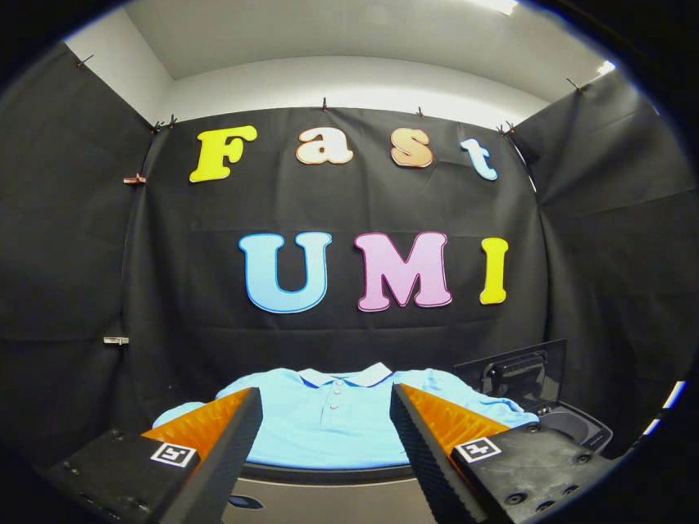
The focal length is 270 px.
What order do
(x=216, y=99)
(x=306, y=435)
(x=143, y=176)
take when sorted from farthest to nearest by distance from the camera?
(x=216, y=99) > (x=143, y=176) > (x=306, y=435)

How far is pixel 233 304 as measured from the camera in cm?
84.3

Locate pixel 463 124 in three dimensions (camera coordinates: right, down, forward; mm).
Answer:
(629, -851, 1175)

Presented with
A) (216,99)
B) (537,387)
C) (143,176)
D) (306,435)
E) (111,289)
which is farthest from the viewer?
(216,99)

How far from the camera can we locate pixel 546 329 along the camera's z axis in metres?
1.017

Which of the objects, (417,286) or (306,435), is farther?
(417,286)

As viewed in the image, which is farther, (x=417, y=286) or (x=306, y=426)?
(x=417, y=286)

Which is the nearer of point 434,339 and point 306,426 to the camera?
point 306,426

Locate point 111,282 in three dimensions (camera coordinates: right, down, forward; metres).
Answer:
(-0.837, 0.070, 0.669)

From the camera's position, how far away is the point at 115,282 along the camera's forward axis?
69.2 cm

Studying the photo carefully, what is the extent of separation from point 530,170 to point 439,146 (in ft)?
1.874

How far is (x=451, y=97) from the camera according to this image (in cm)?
121.7

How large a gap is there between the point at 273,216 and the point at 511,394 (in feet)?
3.104

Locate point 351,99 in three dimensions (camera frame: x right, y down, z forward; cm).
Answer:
(3.5, -93.1, 110.6)

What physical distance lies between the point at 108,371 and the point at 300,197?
3.360 ft

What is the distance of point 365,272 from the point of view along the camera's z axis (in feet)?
3.085

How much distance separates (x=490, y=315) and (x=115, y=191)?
5.234ft

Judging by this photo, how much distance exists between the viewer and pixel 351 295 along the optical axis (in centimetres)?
91.9

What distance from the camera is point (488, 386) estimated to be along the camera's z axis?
1.527 feet

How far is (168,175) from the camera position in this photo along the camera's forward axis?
874mm

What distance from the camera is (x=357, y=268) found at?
0.938m

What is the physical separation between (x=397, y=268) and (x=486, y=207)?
55.5 cm

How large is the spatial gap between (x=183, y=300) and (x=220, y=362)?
28.5cm
